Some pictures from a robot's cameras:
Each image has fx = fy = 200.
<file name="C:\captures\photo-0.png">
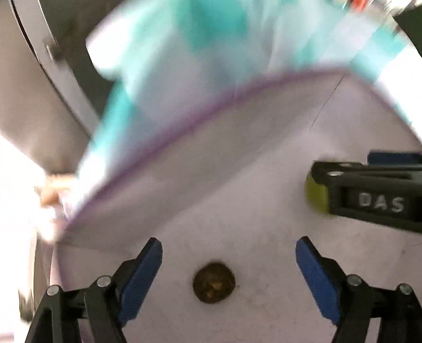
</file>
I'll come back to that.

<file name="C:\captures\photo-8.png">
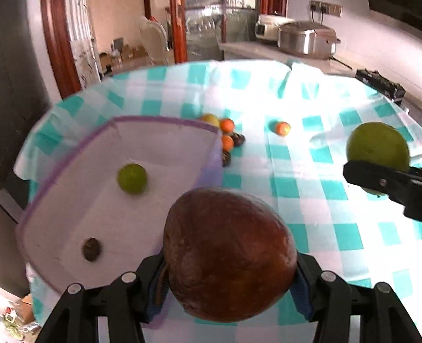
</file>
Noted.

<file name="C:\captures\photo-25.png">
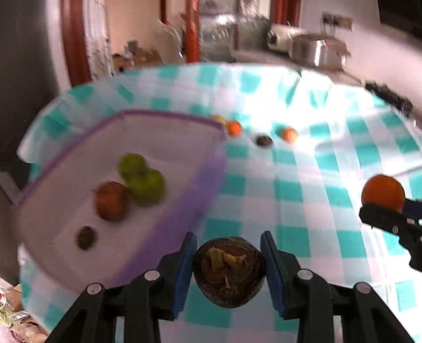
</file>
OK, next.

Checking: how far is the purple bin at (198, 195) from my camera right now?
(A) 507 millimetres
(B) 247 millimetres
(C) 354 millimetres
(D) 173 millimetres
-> (B)
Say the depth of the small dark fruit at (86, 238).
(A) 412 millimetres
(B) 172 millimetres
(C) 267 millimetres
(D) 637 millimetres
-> (C)
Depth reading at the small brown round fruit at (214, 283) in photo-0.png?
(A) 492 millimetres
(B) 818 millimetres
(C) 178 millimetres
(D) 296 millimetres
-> (C)
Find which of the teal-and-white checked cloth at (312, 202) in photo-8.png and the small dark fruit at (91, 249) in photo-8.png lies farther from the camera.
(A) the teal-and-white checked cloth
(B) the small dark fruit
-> (A)
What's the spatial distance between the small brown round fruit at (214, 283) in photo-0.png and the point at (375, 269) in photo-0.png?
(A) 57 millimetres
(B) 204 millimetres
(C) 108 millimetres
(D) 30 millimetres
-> (B)
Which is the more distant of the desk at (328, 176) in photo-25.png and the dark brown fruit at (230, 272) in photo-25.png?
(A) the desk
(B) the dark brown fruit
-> (A)
